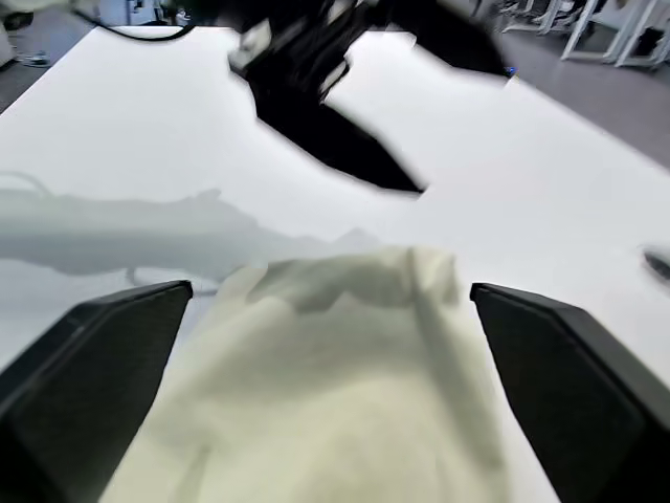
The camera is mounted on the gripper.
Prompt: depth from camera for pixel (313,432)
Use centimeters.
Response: Close to 14.5 cm.

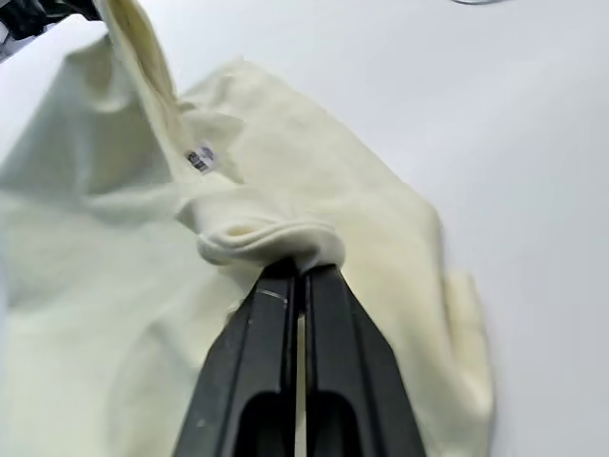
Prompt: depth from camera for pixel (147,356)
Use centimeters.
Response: Close to 13.9 cm.

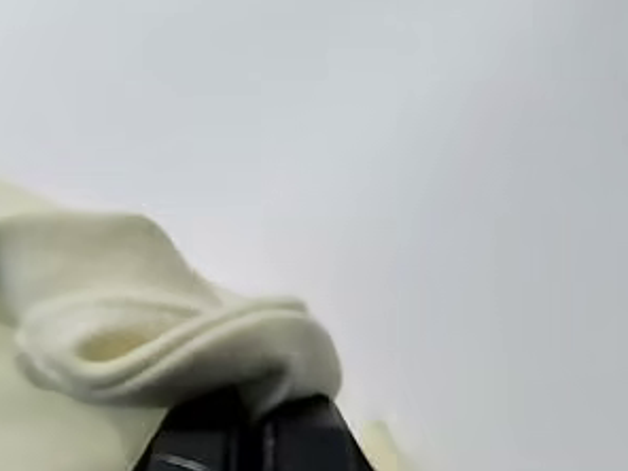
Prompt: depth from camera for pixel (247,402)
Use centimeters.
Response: Close to 7.6 cm.

